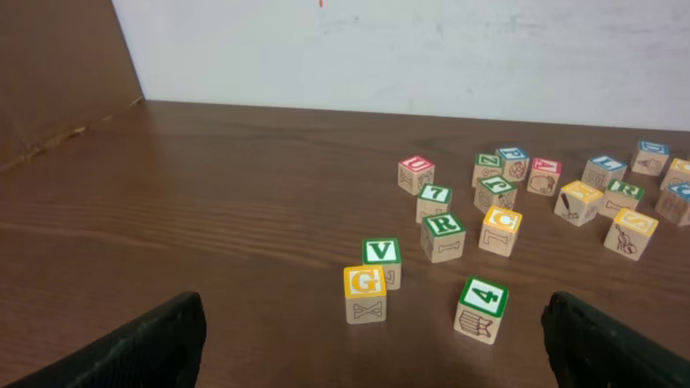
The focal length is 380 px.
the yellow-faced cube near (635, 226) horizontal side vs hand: right
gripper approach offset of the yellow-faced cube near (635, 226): 206 mm
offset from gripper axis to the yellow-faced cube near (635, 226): 233 mm to the right; 109 mm down
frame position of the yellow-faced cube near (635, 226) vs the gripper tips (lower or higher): higher
